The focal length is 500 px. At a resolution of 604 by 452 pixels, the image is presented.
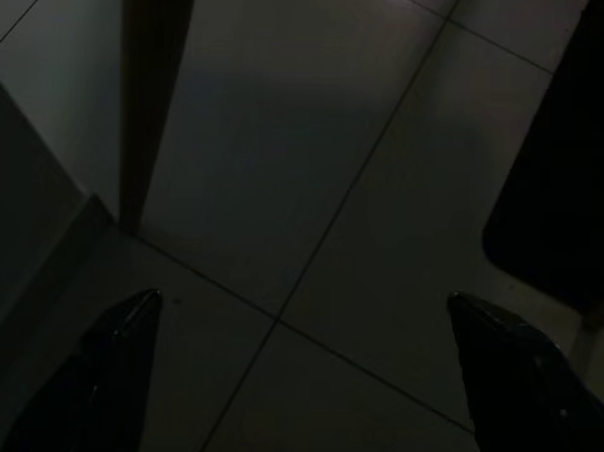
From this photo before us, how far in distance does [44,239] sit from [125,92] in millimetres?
244

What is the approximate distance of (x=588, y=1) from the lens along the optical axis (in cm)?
92.2

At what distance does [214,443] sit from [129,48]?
0.479 meters

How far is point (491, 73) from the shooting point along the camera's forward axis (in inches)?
33.91

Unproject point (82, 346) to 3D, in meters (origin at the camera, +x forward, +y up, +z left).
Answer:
(0.083, -0.021, 0.038)

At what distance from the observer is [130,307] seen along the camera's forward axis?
0.099m

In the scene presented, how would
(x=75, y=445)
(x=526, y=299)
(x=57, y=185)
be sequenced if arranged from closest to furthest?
(x=75, y=445) < (x=57, y=185) < (x=526, y=299)

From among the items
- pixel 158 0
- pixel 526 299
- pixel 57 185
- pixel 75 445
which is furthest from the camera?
pixel 526 299

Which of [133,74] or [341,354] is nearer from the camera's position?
[133,74]

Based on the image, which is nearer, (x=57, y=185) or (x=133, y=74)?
(x=133, y=74)

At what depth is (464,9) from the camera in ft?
2.917

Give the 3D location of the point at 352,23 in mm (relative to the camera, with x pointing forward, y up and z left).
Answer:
(855, 336, -83)

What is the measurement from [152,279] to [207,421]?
0.200 m

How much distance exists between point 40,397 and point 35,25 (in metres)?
0.885

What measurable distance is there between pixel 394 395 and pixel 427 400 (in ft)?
0.151

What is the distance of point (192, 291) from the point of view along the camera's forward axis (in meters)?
0.672

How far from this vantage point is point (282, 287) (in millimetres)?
691

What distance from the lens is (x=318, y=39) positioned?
0.837m

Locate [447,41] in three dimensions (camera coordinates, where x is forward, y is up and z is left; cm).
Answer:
(86.8, 30.6, -24.3)

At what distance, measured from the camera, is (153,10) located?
12.76 inches

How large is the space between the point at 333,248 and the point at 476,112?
13.37 inches

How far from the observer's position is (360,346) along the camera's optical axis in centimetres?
68.0

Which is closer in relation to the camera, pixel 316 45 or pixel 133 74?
pixel 133 74
